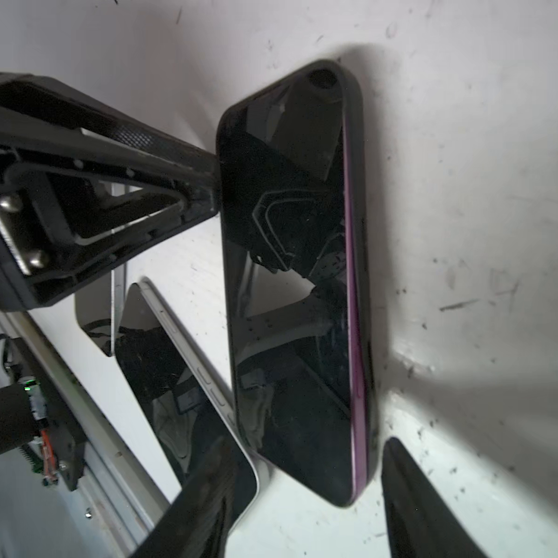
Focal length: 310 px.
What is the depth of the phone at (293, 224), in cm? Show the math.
Physical size ≈ 14.9 cm
Edges: (287, 76), (304, 485)
Size in the image = √((304 - 287)² + (485 - 76)²) = 409 px
Distance = focal length · physical size / size in the image = 310 · 14.9 / 409 = 11.3 cm
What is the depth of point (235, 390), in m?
0.150
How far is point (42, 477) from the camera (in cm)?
39.5
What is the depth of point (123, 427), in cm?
25.6
